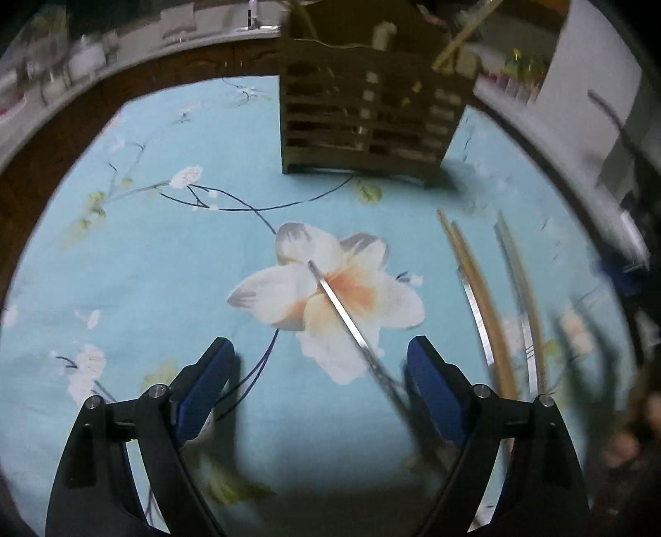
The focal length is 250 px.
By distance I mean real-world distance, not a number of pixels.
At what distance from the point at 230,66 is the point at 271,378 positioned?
1.23 metres

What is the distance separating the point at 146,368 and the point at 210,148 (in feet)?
0.70

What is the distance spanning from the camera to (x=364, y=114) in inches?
6.42

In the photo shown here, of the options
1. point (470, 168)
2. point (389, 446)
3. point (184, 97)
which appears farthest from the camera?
point (184, 97)

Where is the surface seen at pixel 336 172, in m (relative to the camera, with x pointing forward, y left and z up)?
(0.213, -0.017, 0.087)

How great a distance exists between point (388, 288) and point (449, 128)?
0.15 metres

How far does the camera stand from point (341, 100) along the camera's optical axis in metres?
0.15

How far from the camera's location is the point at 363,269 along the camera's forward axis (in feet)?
0.53

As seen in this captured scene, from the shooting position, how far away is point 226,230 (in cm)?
16.8

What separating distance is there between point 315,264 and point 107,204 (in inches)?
8.17

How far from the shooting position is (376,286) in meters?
0.16

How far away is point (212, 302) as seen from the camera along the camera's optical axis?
139 millimetres

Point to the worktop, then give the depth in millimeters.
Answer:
[165, 255], 152 millimeters

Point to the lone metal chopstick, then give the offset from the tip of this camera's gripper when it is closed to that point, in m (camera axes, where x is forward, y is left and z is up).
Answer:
(343, 313), offset (0.014, -0.015, 0.010)

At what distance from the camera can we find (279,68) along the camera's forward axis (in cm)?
13.0

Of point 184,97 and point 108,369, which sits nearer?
point 108,369

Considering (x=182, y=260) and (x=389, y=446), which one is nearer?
(x=389, y=446)

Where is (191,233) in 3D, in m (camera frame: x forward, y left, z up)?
(0.164, 0.090, 0.027)

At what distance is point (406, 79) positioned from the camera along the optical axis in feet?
0.44

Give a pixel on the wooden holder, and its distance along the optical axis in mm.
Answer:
(363, 120), 168 mm
